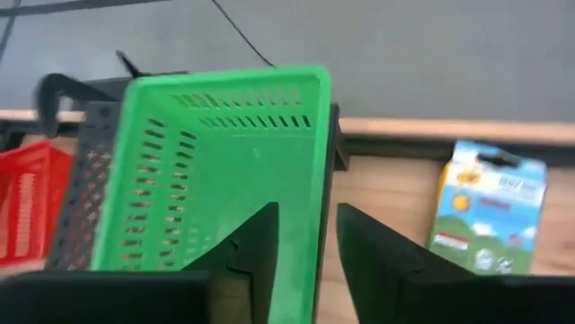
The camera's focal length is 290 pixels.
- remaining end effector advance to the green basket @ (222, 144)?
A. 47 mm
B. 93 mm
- B
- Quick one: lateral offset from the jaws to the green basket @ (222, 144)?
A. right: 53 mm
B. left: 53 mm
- B
